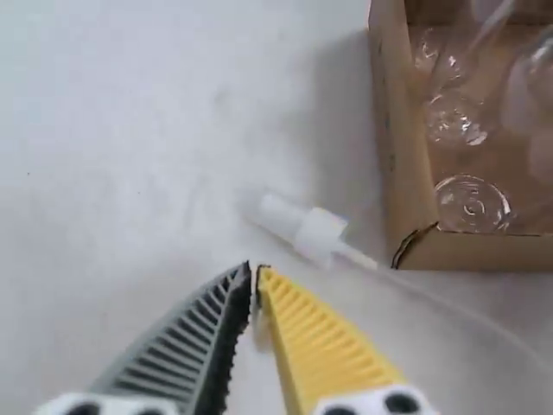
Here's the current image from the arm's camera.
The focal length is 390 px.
depth from camera for pixel (357, 286)
Measure in mm.
167 mm.
depth from camera for the table @ (130, 130)
Measure in mm.
210 mm.
depth from camera for pixel (88, 311)
Measure in mm.
170 mm.
depth from camera for pixel (187, 289)
Measure in mm.
171 mm.
